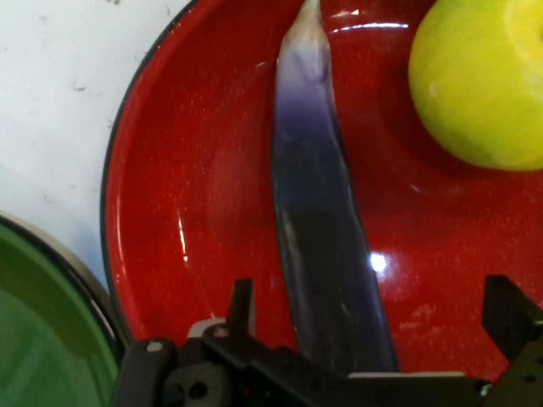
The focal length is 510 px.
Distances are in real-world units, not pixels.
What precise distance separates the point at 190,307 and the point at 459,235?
12.8 centimetres

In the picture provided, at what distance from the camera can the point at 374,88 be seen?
0.25 meters

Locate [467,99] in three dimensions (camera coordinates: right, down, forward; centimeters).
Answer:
(7.1, -3.8, 18.7)

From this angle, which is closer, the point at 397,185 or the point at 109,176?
the point at 109,176

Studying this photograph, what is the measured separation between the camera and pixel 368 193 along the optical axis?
0.795 ft

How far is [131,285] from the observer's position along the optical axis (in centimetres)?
21.0

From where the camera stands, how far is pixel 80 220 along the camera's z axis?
0.25m

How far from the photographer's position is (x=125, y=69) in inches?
10.08

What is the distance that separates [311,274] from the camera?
0.684ft

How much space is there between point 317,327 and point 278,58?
11.9 centimetres

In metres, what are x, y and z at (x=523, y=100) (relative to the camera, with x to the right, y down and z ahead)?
(0.086, -0.035, 0.177)

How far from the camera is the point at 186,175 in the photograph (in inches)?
9.41

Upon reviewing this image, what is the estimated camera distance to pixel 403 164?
9.58 inches

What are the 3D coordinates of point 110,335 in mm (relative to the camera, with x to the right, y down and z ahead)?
(-66, 54, 210)

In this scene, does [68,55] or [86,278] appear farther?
[68,55]

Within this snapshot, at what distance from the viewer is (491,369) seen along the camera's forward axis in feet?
0.76

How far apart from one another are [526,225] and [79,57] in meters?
0.23

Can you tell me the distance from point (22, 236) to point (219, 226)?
0.08 meters

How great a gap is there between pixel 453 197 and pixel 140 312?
0.15 m

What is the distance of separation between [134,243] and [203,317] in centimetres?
4.6

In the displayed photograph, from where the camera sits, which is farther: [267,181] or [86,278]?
[267,181]

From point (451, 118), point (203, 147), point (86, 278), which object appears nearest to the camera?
point (451, 118)

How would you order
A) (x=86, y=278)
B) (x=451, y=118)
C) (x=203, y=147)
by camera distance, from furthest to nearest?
(x=203, y=147) → (x=86, y=278) → (x=451, y=118)
